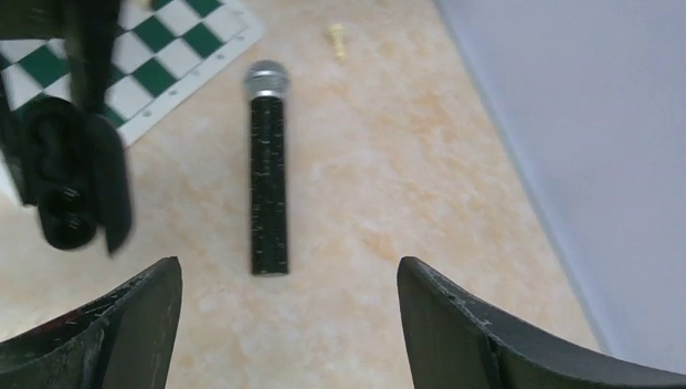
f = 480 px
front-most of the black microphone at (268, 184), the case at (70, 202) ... the case
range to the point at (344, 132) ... 57.8 centimeters
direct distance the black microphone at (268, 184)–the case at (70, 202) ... 29.4 centimeters
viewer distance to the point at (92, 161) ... 17.6 centimeters
